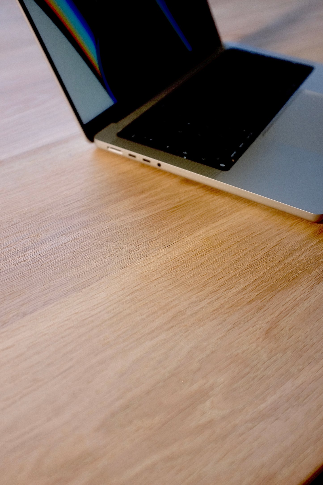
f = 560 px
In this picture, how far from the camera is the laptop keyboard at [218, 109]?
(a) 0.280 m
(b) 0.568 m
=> (b)
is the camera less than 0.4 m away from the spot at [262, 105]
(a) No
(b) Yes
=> (a)
